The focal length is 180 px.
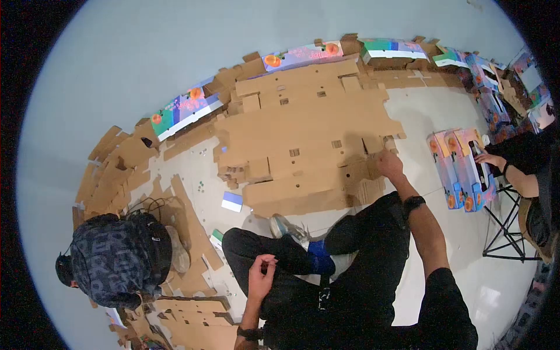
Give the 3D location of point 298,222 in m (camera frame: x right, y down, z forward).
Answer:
(0.038, 0.167, 0.790)

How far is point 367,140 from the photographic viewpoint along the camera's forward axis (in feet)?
2.27

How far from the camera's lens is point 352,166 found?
0.68 metres

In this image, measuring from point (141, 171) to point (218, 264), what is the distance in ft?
3.06

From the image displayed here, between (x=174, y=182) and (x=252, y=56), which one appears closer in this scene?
(x=252, y=56)

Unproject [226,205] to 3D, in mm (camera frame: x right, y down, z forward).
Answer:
(-316, 100, 855)

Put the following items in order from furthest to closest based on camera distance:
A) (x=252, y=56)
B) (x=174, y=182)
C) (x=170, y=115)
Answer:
1. (x=174, y=182)
2. (x=170, y=115)
3. (x=252, y=56)

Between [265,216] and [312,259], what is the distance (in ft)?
0.97

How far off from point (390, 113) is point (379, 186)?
1.483 ft

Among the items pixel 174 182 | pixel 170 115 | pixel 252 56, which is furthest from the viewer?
pixel 174 182

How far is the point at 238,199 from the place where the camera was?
2.804 ft

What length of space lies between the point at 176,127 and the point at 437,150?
4.642 ft

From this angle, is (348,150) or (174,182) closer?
(348,150)

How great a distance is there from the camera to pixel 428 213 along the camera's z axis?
1.132ft

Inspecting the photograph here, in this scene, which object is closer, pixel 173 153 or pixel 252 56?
pixel 252 56

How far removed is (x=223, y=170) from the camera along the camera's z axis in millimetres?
762

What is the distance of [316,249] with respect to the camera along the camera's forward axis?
68.2 cm

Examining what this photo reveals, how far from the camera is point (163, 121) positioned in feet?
2.59

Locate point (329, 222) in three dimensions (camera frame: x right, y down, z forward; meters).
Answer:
(0.176, 0.162, 0.768)

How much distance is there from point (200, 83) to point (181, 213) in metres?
0.72

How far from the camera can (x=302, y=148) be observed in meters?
0.72

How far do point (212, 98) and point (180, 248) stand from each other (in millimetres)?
828

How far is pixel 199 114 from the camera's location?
0.81 metres
